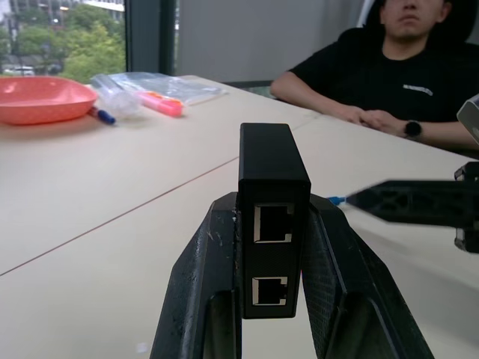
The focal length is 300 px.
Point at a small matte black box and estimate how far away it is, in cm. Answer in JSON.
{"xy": [275, 185], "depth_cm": 7.8}
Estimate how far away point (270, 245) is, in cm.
8.6
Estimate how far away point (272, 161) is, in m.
0.088
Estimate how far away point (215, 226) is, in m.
0.071
